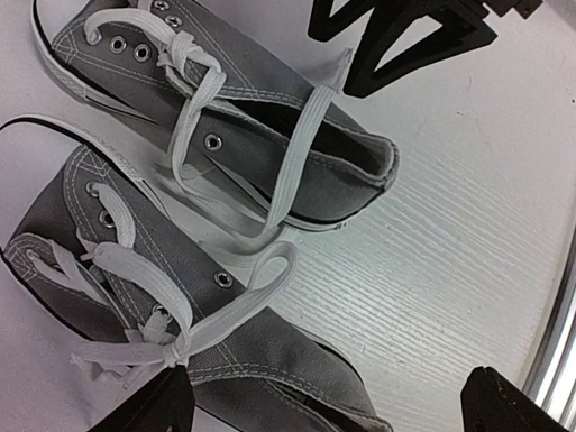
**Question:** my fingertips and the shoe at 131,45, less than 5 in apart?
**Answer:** nope

